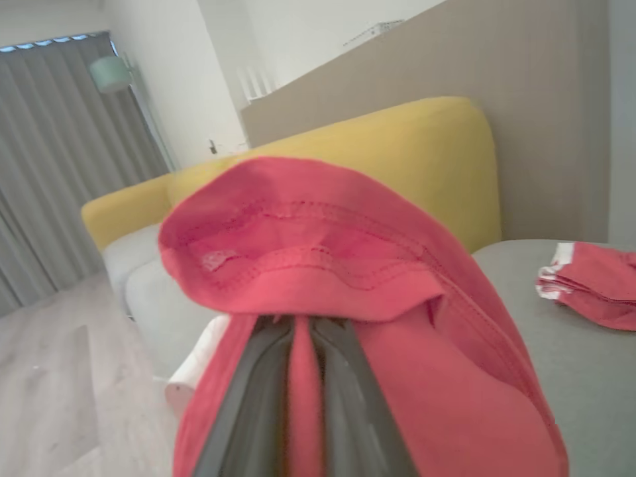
the spot at (148,185) camera depth (centimetres): 253
lens-to-spot at (52,74) distance (centimetres): 276
camera-nearest of the spot at (9,75) and the spot at (208,58): spot at (208,58)
nearer of the spot at (92,104) and the spot at (273,136): spot at (273,136)
